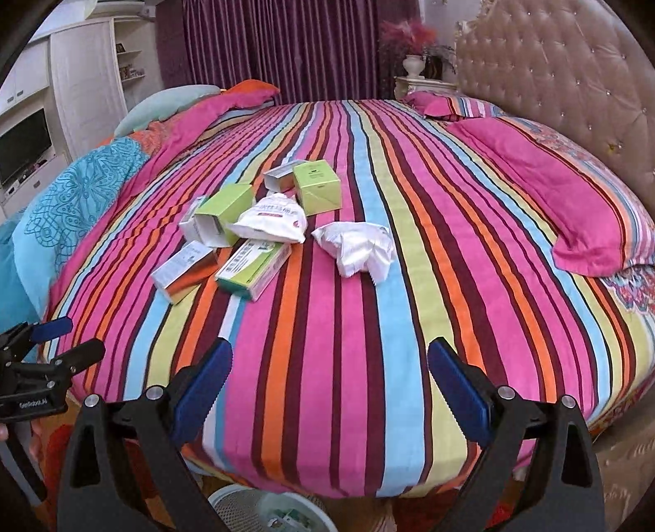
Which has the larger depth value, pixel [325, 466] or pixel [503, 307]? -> pixel [503, 307]
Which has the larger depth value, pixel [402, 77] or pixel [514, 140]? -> pixel [402, 77]
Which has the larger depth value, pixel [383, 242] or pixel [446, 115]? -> pixel [446, 115]
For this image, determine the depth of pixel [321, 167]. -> I'd estimate 0.374 m.
